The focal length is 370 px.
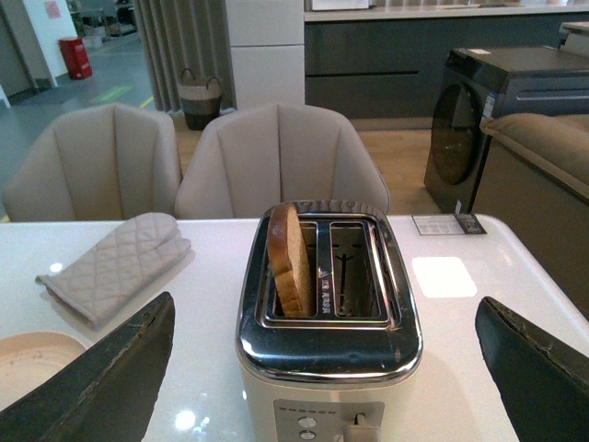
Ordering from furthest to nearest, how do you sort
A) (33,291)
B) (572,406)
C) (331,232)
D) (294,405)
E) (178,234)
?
(178,234)
(33,291)
(331,232)
(294,405)
(572,406)

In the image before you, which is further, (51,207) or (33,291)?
(51,207)

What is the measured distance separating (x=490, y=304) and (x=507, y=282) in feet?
2.006

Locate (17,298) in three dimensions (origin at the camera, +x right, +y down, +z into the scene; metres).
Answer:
(-0.453, 0.120, 0.594)

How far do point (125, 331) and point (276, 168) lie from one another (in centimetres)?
87.0

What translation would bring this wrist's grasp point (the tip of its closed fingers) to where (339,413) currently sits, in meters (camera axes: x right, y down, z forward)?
(0.025, 0.115, 0.165)

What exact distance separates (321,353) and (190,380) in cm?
27.3

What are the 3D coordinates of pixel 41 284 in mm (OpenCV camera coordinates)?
(-414, 98, 594)

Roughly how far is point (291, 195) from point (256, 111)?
0.739 feet

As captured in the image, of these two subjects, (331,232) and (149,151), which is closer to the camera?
(331,232)

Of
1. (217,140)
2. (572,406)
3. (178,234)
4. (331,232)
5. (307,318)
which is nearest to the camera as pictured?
(572,406)

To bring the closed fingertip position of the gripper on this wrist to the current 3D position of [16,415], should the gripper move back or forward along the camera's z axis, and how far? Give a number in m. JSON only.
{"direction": "back", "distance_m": 0.041}

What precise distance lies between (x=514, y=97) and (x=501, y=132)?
8.07 inches

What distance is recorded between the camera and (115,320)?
0.550m

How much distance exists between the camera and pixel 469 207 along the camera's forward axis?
1.904 meters

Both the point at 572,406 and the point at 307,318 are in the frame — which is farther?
the point at 307,318

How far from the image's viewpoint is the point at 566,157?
3.955ft

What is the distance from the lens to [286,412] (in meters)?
0.267

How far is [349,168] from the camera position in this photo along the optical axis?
891mm

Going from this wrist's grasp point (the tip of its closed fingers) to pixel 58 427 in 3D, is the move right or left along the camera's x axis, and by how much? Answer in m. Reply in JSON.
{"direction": "left", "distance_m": 0.045}

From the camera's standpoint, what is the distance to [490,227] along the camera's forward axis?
29.45 inches

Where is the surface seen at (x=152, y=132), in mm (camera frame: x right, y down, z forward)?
(-355, -233, 913)

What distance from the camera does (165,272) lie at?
2.107 ft

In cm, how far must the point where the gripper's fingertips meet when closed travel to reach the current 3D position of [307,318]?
20.9

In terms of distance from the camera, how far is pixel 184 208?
0.832m

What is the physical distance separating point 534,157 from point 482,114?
1.604 ft

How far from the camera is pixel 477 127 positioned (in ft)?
5.917
